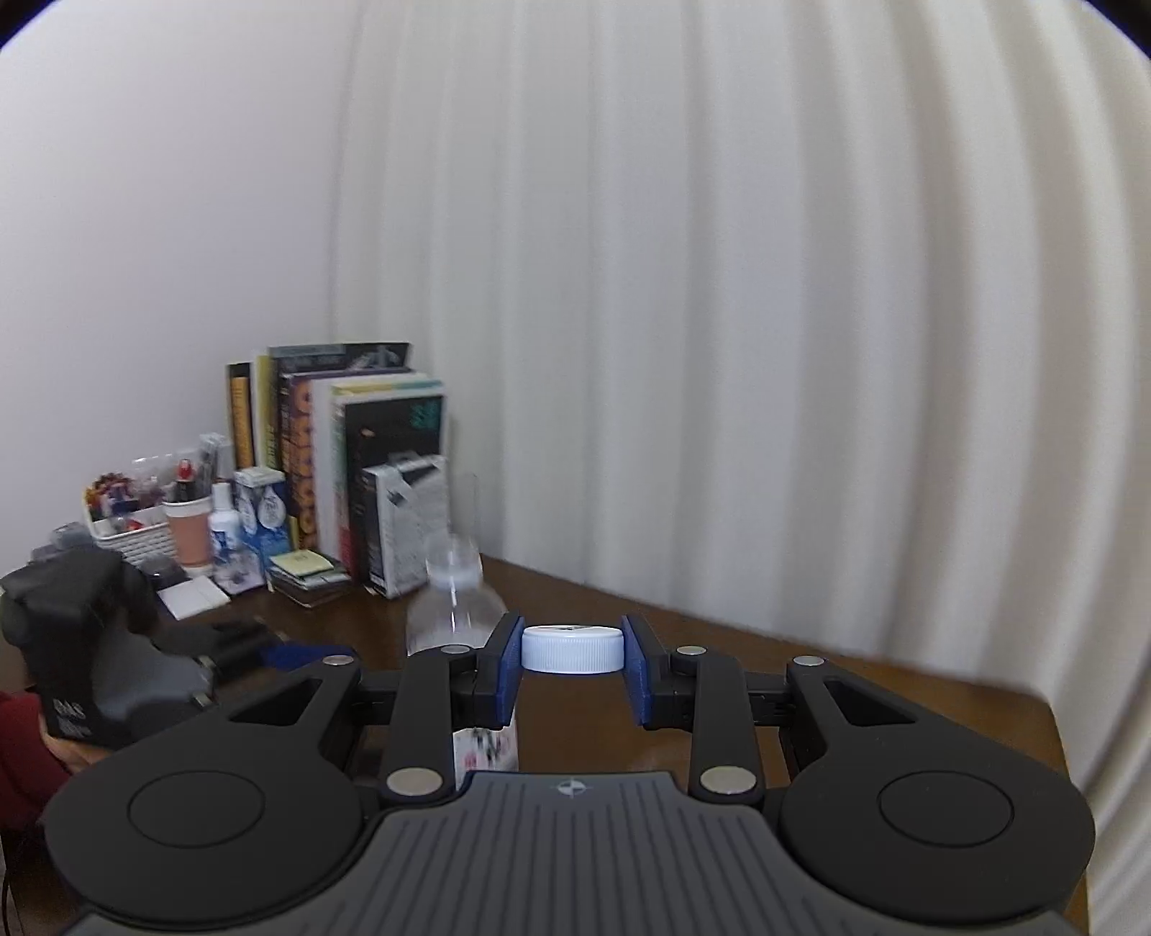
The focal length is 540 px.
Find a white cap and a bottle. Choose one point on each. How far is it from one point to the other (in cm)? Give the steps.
White cap: at (572, 648), depth ≈ 12.3 cm
Bottle: at (454, 611), depth ≈ 26.6 cm
Difference across the image ≈ 6.5 cm
Depth difference = 26.6 - 12.3 = 14.3 cm
Total distance = sqrt(difference across the image^2 + depth difference^2) = sqrt(6.5^2 + 14.3^2) = 15.7 cm
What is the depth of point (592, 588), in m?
0.65
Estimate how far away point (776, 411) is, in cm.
52.9
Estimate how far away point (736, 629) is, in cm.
55.0
